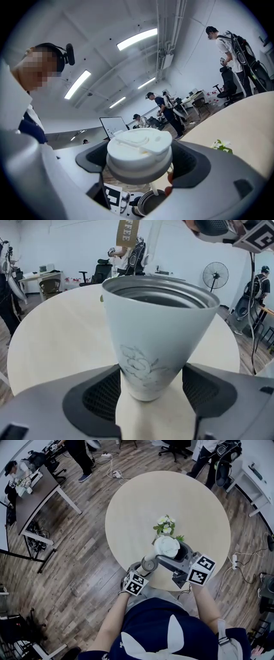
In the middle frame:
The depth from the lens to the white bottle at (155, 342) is 0.05 m.
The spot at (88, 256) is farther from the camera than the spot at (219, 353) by 1.90 m.
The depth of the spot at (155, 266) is 2.30 m.
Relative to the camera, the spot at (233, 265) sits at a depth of 1.83 m.
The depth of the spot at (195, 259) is 2.08 m.
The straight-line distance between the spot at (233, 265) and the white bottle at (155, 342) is 4.24 m.
